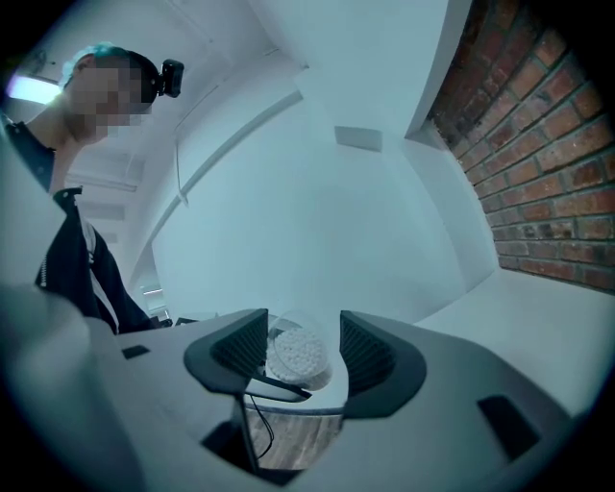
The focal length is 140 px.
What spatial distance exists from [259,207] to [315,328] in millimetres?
725

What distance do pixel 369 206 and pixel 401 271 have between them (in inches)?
12.97

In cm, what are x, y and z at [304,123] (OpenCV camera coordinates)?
(-1.9, -70.8, 71.5)

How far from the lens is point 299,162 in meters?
0.721

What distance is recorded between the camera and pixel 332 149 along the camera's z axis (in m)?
0.670

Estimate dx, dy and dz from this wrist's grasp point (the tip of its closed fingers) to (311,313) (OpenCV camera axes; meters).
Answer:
(0.030, 0.308, 0.591)

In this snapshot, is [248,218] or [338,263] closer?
[338,263]

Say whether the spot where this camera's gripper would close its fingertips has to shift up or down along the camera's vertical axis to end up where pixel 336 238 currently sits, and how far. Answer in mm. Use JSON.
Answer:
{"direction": "up", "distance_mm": 73}

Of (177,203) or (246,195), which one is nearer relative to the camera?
(246,195)

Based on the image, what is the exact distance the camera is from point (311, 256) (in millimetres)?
699

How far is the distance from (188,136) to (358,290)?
6.324 ft

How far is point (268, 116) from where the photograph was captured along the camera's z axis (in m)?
0.774

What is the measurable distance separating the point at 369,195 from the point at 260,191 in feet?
1.910

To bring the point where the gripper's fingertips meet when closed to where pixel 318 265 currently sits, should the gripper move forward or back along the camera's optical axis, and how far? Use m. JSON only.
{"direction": "forward", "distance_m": 0.583}

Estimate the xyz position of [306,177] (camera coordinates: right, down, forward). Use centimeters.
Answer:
(-0.7, -34.0, 71.0)

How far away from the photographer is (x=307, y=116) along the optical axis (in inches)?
27.94

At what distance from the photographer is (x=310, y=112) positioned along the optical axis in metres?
0.703

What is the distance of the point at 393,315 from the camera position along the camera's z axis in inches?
22.84

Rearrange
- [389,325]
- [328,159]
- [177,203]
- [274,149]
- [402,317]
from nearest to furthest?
[389,325], [402,317], [328,159], [274,149], [177,203]

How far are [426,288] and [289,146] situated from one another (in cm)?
101.9

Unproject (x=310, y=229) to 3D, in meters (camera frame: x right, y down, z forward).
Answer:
(0.017, -0.068, 0.702)

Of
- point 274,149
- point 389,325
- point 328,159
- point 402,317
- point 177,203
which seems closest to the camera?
point 389,325

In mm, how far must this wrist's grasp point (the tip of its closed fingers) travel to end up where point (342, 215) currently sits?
605

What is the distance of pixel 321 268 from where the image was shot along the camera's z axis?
68.5 centimetres

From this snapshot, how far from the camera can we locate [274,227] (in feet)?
2.488

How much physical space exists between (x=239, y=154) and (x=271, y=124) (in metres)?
0.290

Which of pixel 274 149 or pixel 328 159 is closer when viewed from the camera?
pixel 328 159
